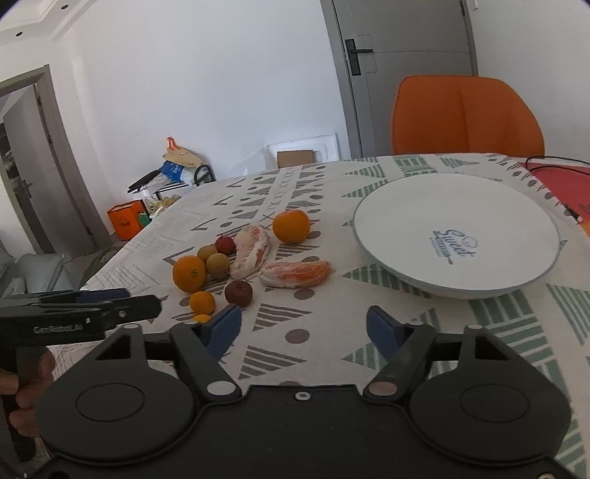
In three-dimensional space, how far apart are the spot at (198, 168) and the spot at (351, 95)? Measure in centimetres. Straight line: 112.0 centimetres.
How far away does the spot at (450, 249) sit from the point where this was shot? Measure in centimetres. Its depth is about 23.8 centimetres.
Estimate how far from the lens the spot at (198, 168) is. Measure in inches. About 69.3 inches from the camera.
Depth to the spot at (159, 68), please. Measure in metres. Maybe 1.482 metres.
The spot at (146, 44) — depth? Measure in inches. I'd say 53.9 inches.
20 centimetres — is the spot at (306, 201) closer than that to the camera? No.
